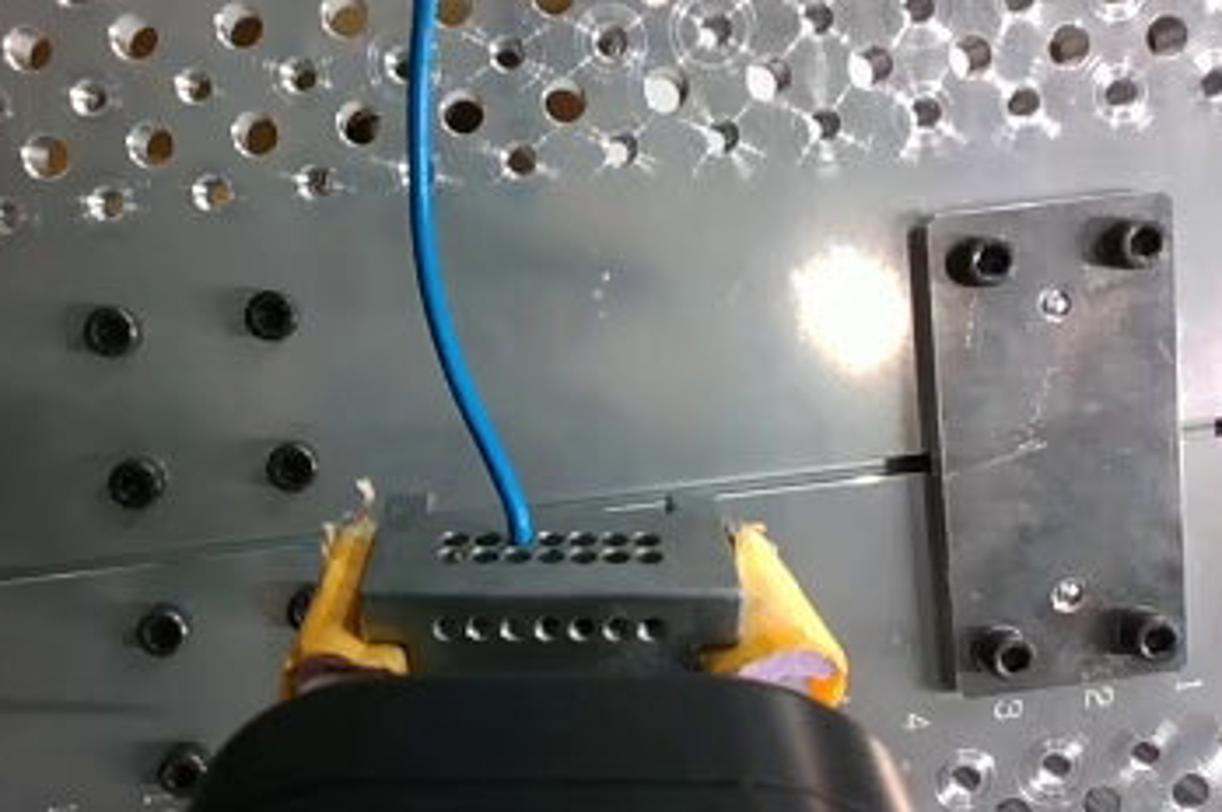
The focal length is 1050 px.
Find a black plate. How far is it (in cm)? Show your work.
Location: (1052, 446)
Edge pixels: (1038, 201), (1075, 679)
Size in pixels = sqrt((1075 - 1038)**2 + (679 - 201)**2) = 479 px
True size ~ 9.8 cm
Distance = focal length * true size / size in pixels = 1050 * 9.8 / 479 = 21.5 cm
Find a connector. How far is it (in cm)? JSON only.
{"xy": [551, 558], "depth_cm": 11.9}
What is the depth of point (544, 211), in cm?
20.8
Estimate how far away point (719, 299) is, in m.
0.212
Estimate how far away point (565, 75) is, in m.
0.205
